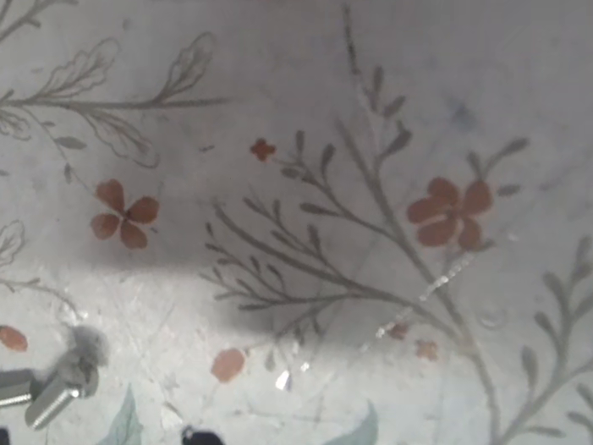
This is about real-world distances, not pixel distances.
* **point (410, 392) / point (51, 260) distance:** 8 cm
* **distance camera to point (301, 145):** 11 cm
* **point (51, 260) camera depth:** 12 cm
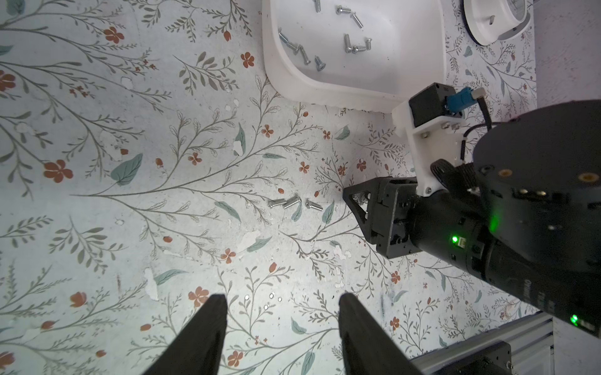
* **point (521, 267) / point (353, 61) distance:** 27 cm
* **distance camera to point (355, 206):** 26 cm
* **point (521, 267) camera depth:** 14 cm
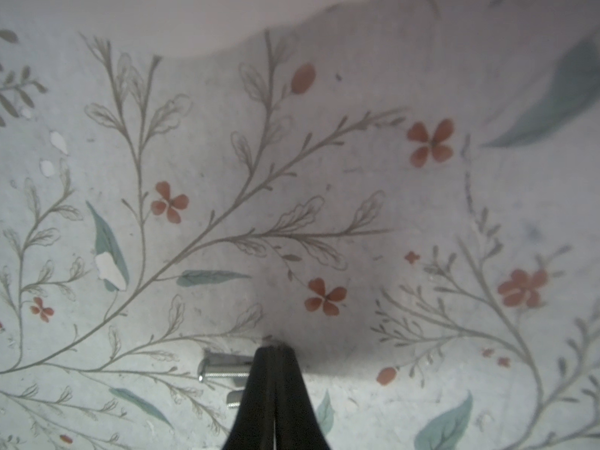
* **point (5, 42) / point (504, 17) distance:** 15 cm
* **distance camera to point (141, 244):** 9 cm
* **point (5, 42) camera depth:** 7 cm
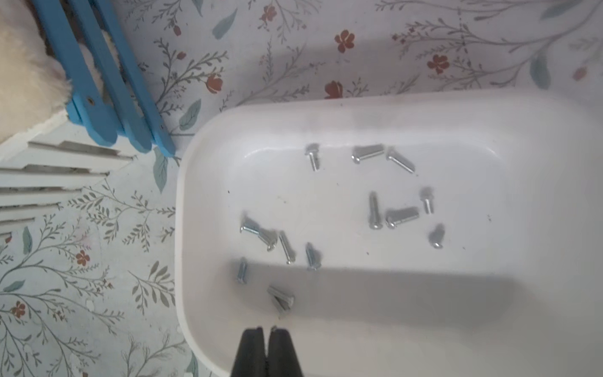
* **point (161, 241) / point (591, 345) distance:** 29 cm
* **distance camera to point (165, 286):** 25 cm
* **point (214, 338) camera depth:** 19 cm
